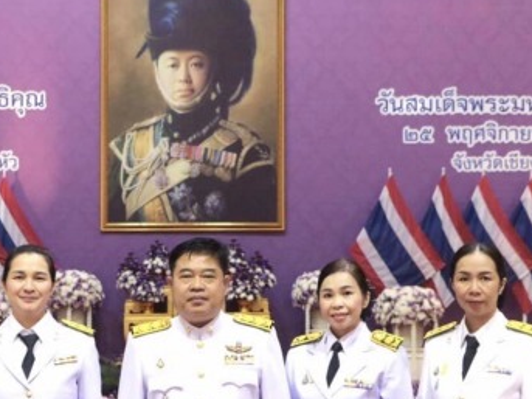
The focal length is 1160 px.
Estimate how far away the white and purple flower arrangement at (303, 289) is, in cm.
877.7
